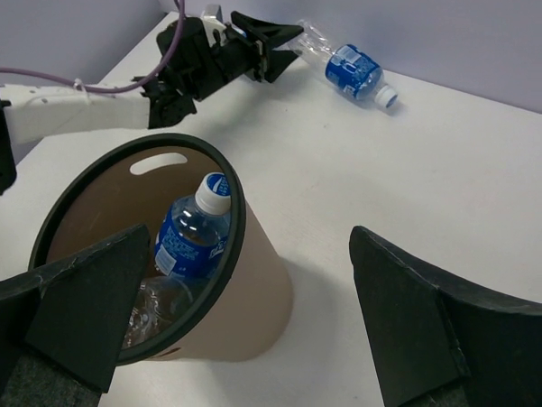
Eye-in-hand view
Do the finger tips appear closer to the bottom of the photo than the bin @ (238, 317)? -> No.
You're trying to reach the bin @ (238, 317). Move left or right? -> Left.
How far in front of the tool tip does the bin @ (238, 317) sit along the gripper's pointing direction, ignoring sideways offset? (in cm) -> Around 2.9 cm.
